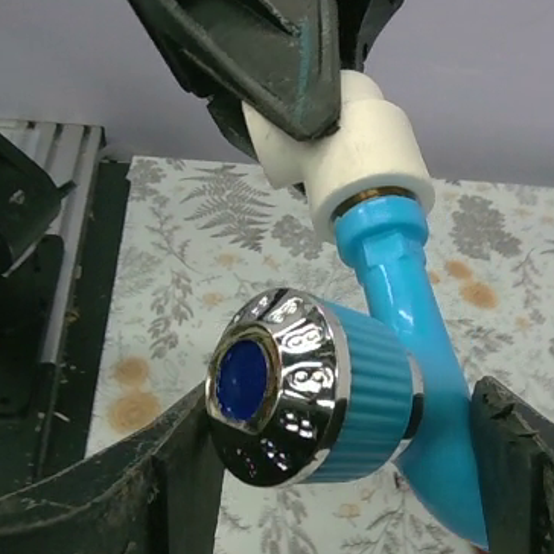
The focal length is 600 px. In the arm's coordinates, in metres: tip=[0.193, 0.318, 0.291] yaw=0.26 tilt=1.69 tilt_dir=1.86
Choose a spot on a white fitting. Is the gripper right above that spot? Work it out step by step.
White fitting: pixel (372, 152)
Where the gripper would land: (349, 392)
Offset right in the image ~ -0.001 m
Offset up in the image ~ 0.056 m
Image right, in the arm's axes = (cos(yaw), sin(yaw)) = (cos(0.26), sin(0.26)) = (0.966, 0.257)
Image up, in the arm's axes = (-sin(yaw), cos(yaw)) = (-0.257, 0.966)
Move = offset right * image right + offset up * image up = -0.001 * (0.966, 0.257) + 0.056 * (-0.257, 0.966) = (-0.015, 0.054) m
Goal = tip + move = (0.193, 0.318) + (-0.015, 0.054) = (0.178, 0.372) m
Distance to move = sqrt((-0.015)**2 + 0.054**2) = 0.056 m
Lined up (within 0.02 m)? 0.056 >= 0.02, so no
